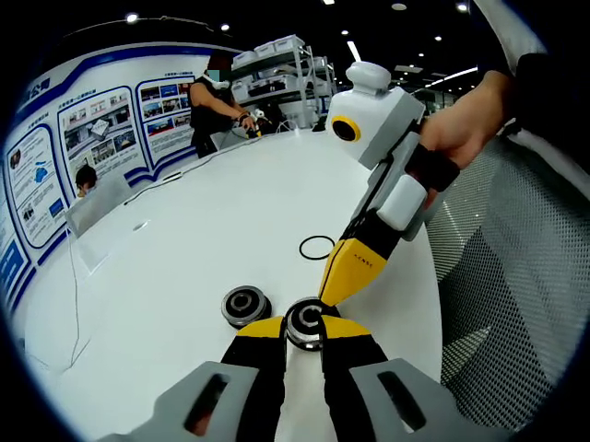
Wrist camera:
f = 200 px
Of the spot at pixel x=295, y=205 and the spot at pixel x=451, y=180, the one sitting further away is the spot at pixel x=295, y=205.
The depth at the spot at pixel x=154, y=297 is 185 millimetres.
A string stretched from the spot at pixel x=295, y=205 to the spot at pixel x=216, y=154 would measure 1030 millimetres.
Between the spot at pixel x=216, y=154 and the spot at pixel x=364, y=134, the more distant from the lens is the spot at pixel x=216, y=154.
From the spot at pixel x=364, y=134 to the spot at pixel x=286, y=165 it is 465 millimetres.
As far as I can tell, the spot at pixel x=286, y=165 is 578 millimetres from the camera.
From the lens, the spot at pixel x=289, y=161 is about 607 millimetres away.
